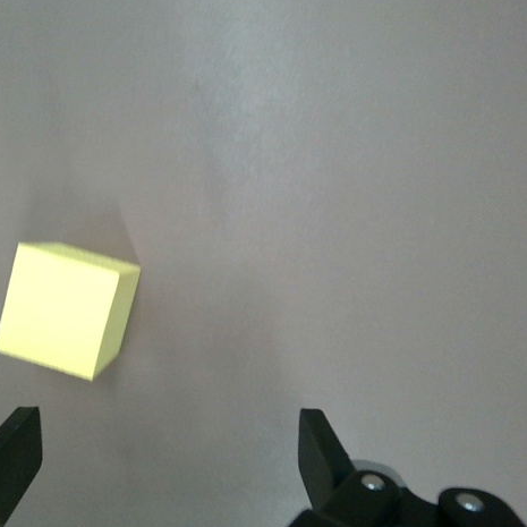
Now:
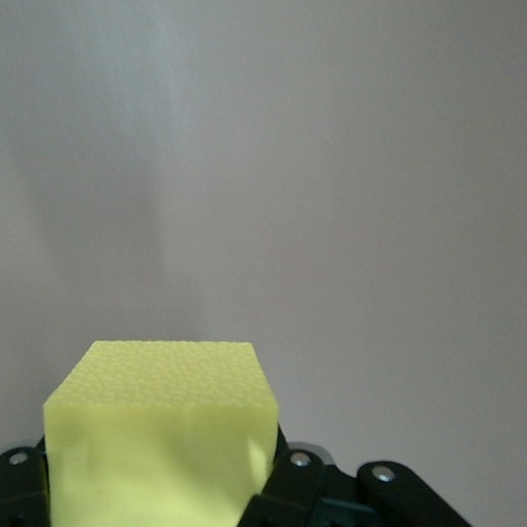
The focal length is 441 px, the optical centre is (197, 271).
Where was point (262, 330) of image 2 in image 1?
[398, 460]
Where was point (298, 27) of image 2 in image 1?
[446, 167]
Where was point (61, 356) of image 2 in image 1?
[200, 469]
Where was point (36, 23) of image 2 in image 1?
[197, 172]
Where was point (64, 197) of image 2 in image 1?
[211, 324]
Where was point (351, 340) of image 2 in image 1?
[499, 480]
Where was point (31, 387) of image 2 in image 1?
[171, 494]
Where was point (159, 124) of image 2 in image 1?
[303, 259]
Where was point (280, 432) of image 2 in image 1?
on the gripper
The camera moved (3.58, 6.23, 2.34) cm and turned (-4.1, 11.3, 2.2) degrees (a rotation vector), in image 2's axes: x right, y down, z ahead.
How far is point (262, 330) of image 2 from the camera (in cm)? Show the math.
Same point in image 1: (398, 460)
Lens distortion: small
With the camera's turn undone = (398, 460) rotated by (4.1, -11.3, -2.2) degrees = (302, 407)
Shift in y = 407 − 330 = 77 px
Pixels from centre = 407 − 271 = 136 px
Depth = (focal length × move down − pixels from centre × move ahead) / shift = (441 × 6.23 − 136 × 2.34) / 77 = (2747.43 − 318.24) / 77 = 2429.19 / 77 = 31.5 cm
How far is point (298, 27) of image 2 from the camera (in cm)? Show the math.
Same point in image 1: (446, 167)
Lens distortion: small
With the camera's turn undone = (446, 167) rotated by (4.1, -11.3, -2.2) degrees = (341, 136)
Shift in y = 136 − 27 = 109 px
Pixels from centre = 136 − 271 = -135 px
Depth = (focal length × move down − pixels from centre × move ahead) / shift = (441 × 6.23 − (-135) × 2.34) / 109 = (2747.43 − (-315.9)) / 109 = 3063.33 / 109 = 28.1 cm
